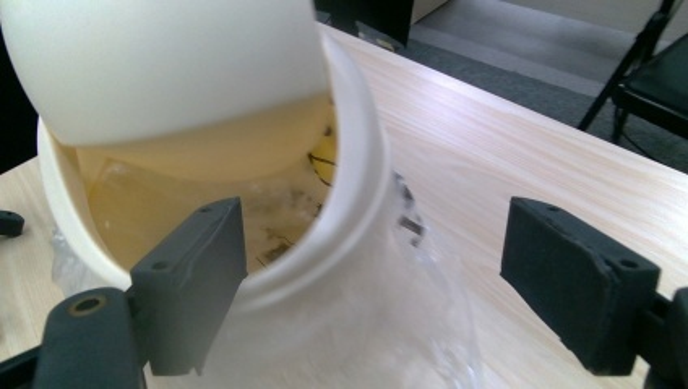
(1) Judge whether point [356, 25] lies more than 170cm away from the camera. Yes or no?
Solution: No.
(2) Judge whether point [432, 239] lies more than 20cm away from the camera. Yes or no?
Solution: Yes.
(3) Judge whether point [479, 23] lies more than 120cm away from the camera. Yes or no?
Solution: Yes.
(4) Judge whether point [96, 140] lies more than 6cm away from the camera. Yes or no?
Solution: Yes.
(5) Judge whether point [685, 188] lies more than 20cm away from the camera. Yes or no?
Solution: Yes.
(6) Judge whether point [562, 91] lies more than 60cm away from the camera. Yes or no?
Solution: Yes.
